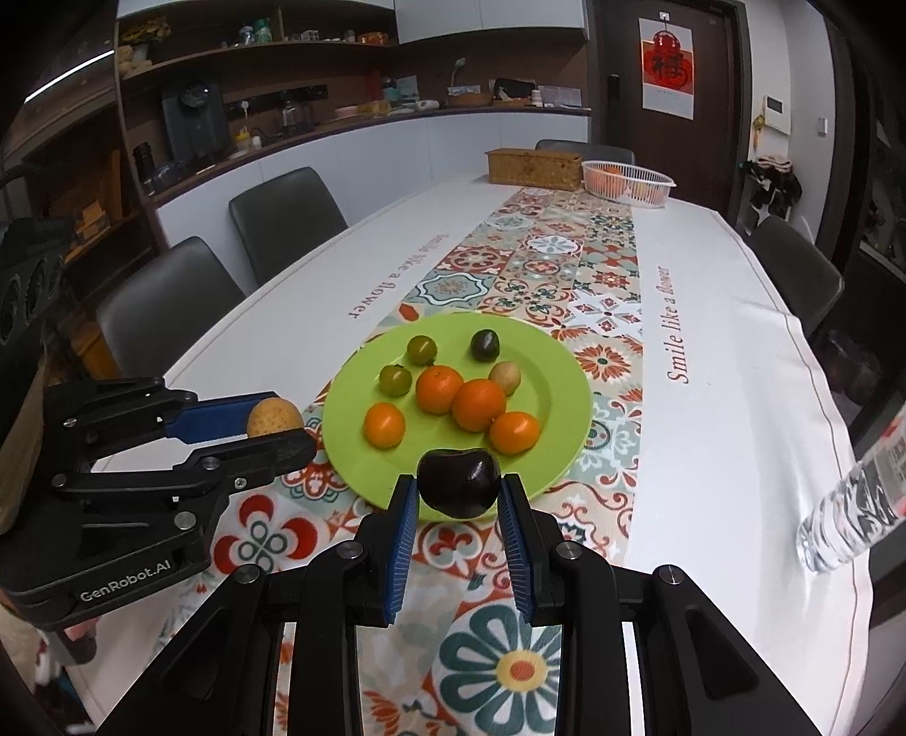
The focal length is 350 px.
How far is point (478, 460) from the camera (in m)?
0.114
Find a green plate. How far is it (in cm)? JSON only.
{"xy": [555, 392], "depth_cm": 27.7}
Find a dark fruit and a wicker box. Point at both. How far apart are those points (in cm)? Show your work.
Dark fruit: at (457, 481), depth ≈ 11.1 cm
Wicker box: at (548, 170), depth ≈ 77.2 cm
Difference in the image plane ≈ 65.8 cm
Depth difference = 77.2 − 11.1 = 66.1 cm
Distance = √(difference in the image plane² + depth difference²) = √(65.8² + 66.1²) = 93.3 cm
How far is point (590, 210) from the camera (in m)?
0.662
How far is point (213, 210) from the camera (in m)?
0.732
